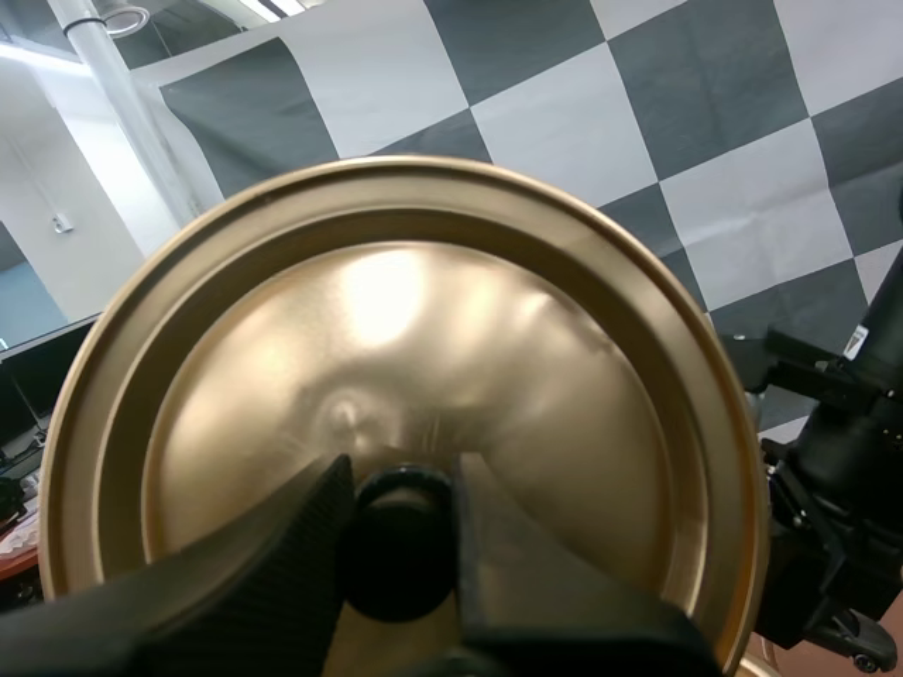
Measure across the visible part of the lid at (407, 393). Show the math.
True size ≈ 17.2 cm
Endpoints: (80, 357), (753, 433)
Apparent size = sqrt((753 - 80)^2 + (433 - 357)^2) = 677 px
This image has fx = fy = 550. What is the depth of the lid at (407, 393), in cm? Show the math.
Distance from the camera = focal length * true size / apparent size = 550 * 17.2 / 677 = 14.0 cm
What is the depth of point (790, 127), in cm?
55.5
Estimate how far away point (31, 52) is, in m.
3.199
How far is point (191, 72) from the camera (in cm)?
60.7
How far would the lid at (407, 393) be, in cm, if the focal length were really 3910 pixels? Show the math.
Distance from the camera = focal length * true size / apparent size = 3910 * 17.2 / 677 = 99.3 cm
